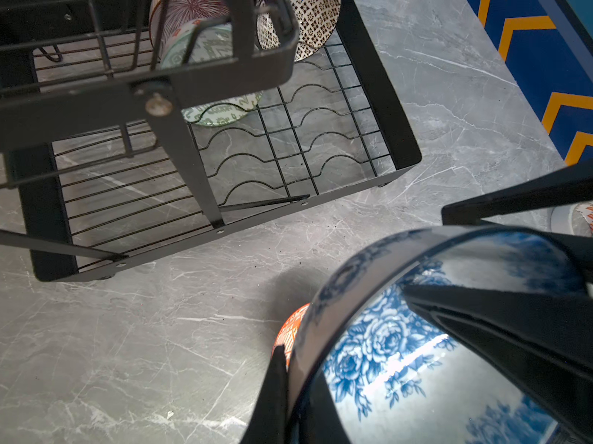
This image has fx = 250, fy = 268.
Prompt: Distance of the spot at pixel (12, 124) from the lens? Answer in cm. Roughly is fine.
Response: Approx. 7 cm.

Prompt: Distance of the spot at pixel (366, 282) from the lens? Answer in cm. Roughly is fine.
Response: Approx. 7 cm.

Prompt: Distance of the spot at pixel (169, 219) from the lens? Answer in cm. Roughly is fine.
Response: Approx. 30 cm.

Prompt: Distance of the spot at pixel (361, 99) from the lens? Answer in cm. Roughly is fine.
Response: Approx. 39 cm.

